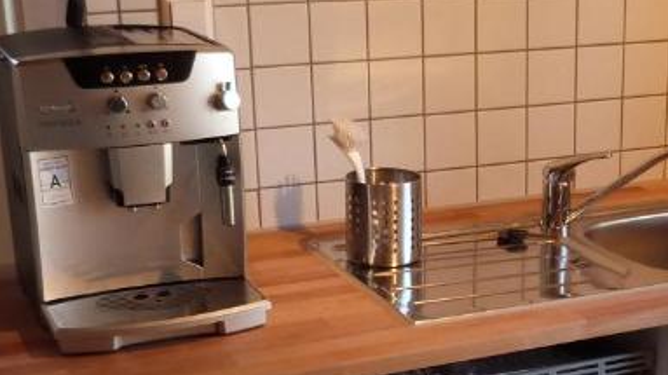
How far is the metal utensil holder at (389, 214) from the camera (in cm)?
192.7
